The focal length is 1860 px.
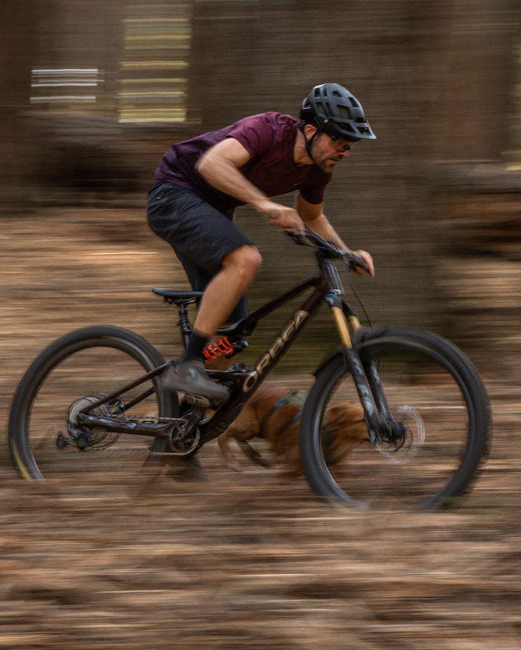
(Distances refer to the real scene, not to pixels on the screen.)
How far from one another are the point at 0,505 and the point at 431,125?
4506mm

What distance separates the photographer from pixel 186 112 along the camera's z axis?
23.2 meters

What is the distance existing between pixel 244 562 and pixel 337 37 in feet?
17.2

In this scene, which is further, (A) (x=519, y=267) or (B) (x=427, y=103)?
(A) (x=519, y=267)

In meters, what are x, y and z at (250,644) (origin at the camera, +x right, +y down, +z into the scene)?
(-0.03, 0.98, 5.69)

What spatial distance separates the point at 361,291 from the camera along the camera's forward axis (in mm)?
11679

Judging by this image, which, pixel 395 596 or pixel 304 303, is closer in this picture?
pixel 395 596

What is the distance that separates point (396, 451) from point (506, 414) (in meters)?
2.99

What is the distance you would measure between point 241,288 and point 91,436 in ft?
4.70

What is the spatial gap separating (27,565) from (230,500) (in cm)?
169

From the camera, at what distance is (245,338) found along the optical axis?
367 inches

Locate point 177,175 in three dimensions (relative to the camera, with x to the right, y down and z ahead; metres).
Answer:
(-0.39, -0.71, 8.84)

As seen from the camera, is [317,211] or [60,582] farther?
[317,211]

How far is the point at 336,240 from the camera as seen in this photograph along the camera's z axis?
9.09 meters

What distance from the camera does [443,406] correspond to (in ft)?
25.8

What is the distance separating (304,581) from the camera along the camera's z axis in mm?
6474

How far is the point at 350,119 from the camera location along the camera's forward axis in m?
8.08

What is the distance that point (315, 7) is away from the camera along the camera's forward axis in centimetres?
1139

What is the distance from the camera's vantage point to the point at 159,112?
25.2m

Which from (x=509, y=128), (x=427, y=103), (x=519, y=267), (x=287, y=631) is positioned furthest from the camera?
(x=509, y=128)

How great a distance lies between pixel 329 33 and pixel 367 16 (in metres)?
0.26

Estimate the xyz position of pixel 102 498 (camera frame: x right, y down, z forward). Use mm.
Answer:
(-733, 804, 8599)

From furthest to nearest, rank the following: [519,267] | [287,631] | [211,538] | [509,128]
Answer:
[509,128]
[519,267]
[211,538]
[287,631]
